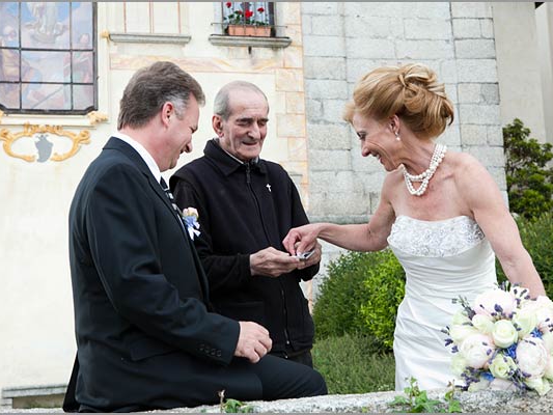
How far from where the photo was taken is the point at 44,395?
946 centimetres

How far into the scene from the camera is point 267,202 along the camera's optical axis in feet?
13.8

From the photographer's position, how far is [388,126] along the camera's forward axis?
3835mm

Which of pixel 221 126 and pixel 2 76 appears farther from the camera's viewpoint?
pixel 2 76

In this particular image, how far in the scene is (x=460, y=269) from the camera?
384cm

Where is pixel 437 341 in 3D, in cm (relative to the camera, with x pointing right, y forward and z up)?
(79, 383, -66)

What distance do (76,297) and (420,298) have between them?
72.0 inches

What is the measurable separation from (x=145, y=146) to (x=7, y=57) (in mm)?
7710

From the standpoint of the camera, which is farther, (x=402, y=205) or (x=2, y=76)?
(x=2, y=76)

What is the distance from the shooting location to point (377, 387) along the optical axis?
6.60 metres

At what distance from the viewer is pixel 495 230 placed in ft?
11.4

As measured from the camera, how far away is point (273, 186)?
169 inches

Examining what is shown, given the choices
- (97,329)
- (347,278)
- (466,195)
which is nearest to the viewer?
(97,329)

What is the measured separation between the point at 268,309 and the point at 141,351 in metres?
1.32

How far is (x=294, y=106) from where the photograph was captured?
10625 mm

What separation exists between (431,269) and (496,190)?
21.9 inches

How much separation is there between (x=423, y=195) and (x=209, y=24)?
23.8 ft

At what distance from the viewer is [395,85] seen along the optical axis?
3736 mm

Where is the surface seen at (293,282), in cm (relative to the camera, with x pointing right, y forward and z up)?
(9, 416, -40)

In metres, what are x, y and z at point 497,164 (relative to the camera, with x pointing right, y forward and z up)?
(3.15, 11.14, 0.61)

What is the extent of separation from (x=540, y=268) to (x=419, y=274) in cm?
461

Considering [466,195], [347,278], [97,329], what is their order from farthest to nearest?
1. [347,278]
2. [466,195]
3. [97,329]

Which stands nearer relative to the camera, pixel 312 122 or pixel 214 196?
pixel 214 196
